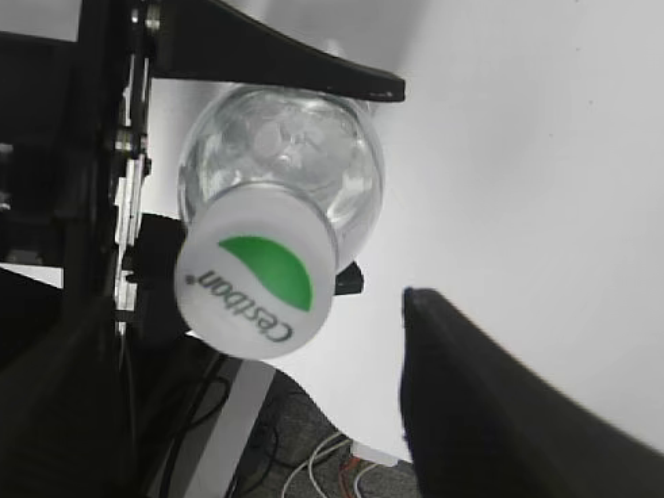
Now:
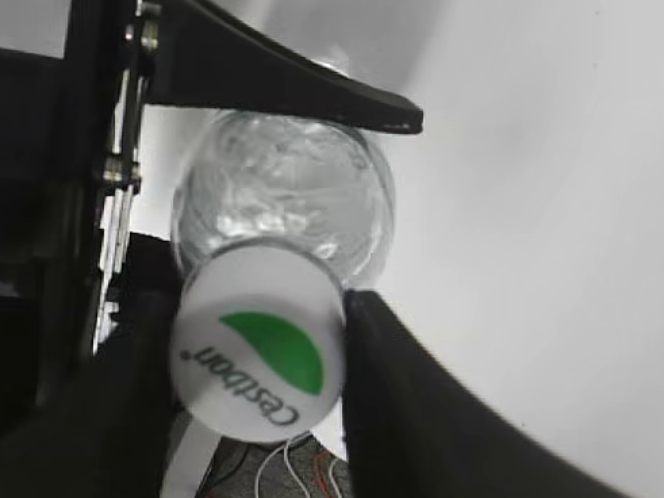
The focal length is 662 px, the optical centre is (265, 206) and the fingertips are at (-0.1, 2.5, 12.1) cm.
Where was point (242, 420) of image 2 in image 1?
[242, 338]
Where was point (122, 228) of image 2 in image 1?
[134, 201]
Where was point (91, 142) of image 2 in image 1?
[103, 119]
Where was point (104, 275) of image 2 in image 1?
[119, 247]
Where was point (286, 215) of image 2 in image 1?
[280, 170]
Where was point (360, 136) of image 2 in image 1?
[349, 107]
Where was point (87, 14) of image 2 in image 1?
[96, 0]
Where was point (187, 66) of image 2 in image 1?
[188, 43]
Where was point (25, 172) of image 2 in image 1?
[45, 139]
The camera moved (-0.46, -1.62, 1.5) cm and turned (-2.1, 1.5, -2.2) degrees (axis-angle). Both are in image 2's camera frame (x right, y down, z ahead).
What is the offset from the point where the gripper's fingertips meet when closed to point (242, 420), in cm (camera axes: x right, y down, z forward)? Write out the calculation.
In image 1: (242, 338)
Lens distortion: small
Without the rotation = (242, 338) rotated by (2.1, -1.5, 2.2) degrees = (220, 312)
Shift in y = 312 - 420 = -108 px
Pixels from centre = 312 - 206 = 106 px
Depth = (focal length * move down - pixels from centre * move ahead) / shift = (662 * (-1.62) - 106 * 1.5) / (-108) = (-1072.44 - 159) / (-108) = -1231.44 / (-108) = 11.4 cm
Right of the camera = (x - centre x) * depth / focal length = (242 - 265) * 11.4 / 662 = -0.4 cm
Down from the camera = (y - centre y) * depth / focal length = (420 - 206) * 11.4 / 662 = 3.7 cm
Offset = (right, down, depth) - fingertips = (-0.4, 3.7, 11.4) - (-0.1, 2.5, 12.1) = (-0.3, 1.2, -0.7) cm
Would the fingertips close on that exact spot? yes
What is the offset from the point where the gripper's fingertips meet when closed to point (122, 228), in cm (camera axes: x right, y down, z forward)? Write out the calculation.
In image 1: (134, 201)
Lens distortion: small
Without the rotation = (134, 201) rotated by (2.1, -1.5, 2.2) degrees = (116, 171)
Shift in y = 171 - 228 = -57 px
Pixels from centre = 171 - 206 = -35 px
Depth = (focal length * move down - pixels from centre * move ahead) / shift = (662 * (-1.62) - (-35) * 1.5) / (-57) = (-1072.44 - (-52.5)) / (-57) = -1019.94 / (-57) = 17.9 cm
Right of the camera = (x - centre x) * depth / focal length = (122 - 265) * 17.9 / 662 = -3.9 cm
Down from the camera = (y - centre y) * depth / focal length = (228 - 206) * 17.9 / 662 = 0.6 cm
Offset = (right, down, depth) - fingertips = (-3.9, 0.6, 17.9) - (-0.1, 2.5, 12.1) = (-3.8, -1.9, 5.8) cm
Would the fingertips close on that exact spot? no
